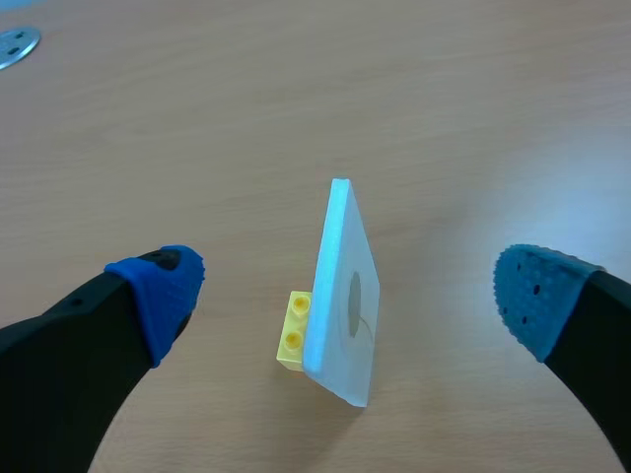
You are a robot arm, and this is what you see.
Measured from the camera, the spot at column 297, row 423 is 15.8 centimetres away.
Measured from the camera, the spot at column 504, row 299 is 10.6 centimetres away.
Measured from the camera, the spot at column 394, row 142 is 22.4 centimetres away.
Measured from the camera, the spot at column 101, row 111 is 29.9 centimetres away.
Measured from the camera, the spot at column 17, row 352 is 5.8 centimetres away.
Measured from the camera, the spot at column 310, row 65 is 27.6 centimetres away.
